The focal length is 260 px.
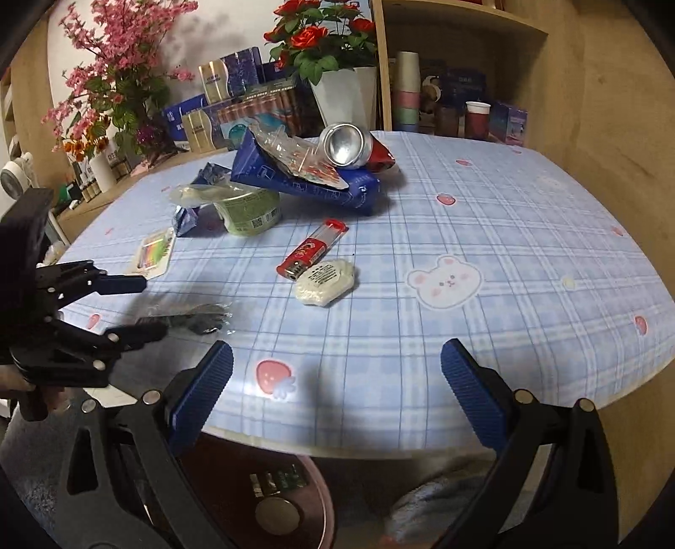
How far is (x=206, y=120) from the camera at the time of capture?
0.692 meters

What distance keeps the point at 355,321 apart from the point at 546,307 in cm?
16.4

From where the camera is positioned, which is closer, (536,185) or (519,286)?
(519,286)

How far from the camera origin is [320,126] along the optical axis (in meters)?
0.719

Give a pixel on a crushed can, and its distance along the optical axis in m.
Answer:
(350,146), 0.263 m

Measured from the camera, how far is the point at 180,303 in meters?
0.214

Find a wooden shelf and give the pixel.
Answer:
(457, 46)

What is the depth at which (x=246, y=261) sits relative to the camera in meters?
0.247

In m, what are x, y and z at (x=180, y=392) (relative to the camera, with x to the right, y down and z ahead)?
(-0.053, 0.041, 0.068)

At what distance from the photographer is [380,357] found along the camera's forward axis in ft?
0.528

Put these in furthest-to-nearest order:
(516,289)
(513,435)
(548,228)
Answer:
(548,228)
(516,289)
(513,435)

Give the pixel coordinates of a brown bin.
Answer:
(270,498)

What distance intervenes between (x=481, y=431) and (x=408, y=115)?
0.645m

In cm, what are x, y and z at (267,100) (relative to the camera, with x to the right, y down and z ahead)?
(-16.9, -41.0, 51.1)

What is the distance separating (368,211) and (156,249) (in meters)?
0.279

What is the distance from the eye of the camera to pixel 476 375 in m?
0.079

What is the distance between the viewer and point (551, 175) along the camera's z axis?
0.359 meters

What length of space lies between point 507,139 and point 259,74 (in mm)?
778

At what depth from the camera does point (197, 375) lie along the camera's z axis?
80mm

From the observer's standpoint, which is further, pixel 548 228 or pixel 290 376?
pixel 548 228

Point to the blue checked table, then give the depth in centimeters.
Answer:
(506, 254), 21.7 centimeters
